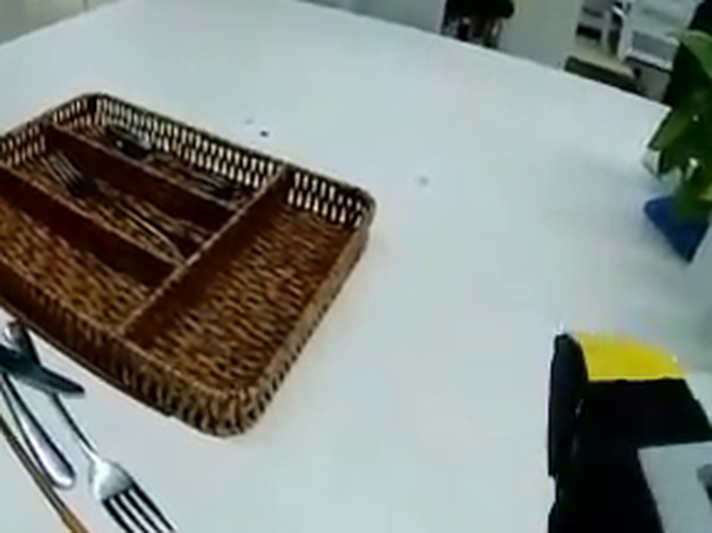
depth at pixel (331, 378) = 39.0 centimeters
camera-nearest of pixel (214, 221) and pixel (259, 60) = pixel (214, 221)
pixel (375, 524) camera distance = 31.3 centimeters
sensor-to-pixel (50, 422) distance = 30.3 centimeters
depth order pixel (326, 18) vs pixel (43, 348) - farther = pixel (326, 18)
